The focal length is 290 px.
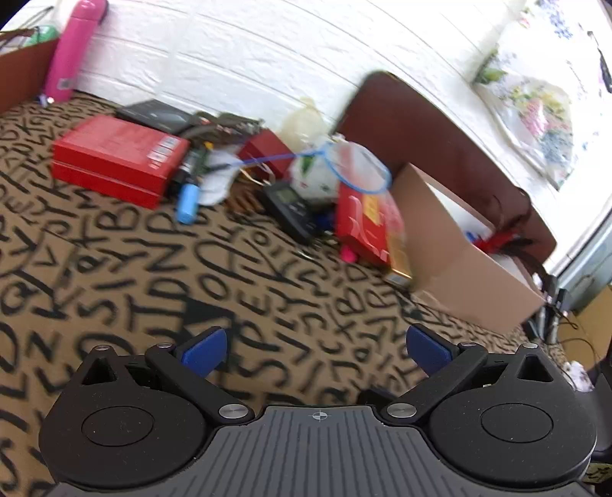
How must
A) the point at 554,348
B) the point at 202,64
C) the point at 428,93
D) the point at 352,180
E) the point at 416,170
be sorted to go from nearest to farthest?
the point at 352,180 < the point at 202,64 < the point at 428,93 < the point at 416,170 < the point at 554,348

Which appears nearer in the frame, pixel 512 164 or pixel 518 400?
pixel 518 400

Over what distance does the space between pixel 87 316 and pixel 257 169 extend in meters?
0.301

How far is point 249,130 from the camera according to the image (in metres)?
0.357

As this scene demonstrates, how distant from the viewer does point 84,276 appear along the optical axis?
161 mm

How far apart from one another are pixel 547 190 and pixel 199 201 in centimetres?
90.4

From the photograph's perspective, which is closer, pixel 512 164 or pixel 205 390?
pixel 205 390

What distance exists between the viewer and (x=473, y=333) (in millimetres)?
426

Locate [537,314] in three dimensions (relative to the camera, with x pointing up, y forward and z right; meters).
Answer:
(-0.157, 0.627, 0.624)

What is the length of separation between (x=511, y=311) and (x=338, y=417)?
0.523 meters

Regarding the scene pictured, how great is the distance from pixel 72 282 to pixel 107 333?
5.2 centimetres

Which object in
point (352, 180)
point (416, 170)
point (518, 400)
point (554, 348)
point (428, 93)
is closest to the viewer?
point (518, 400)

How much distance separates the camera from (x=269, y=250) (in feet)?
1.006

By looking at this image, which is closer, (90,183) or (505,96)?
(90,183)

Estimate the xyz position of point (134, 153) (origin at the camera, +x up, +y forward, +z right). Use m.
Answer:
(0.106, 0.229, -0.184)

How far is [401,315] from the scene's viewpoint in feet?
1.159

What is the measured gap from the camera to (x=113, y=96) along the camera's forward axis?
1.193 feet

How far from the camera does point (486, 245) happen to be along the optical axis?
0.558 metres

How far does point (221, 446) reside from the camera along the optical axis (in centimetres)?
4.6

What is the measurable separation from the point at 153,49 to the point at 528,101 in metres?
0.749

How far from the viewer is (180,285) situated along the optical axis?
0.212 m

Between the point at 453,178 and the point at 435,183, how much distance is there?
0.172ft

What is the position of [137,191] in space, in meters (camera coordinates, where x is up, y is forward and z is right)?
(0.066, 0.232, -0.175)
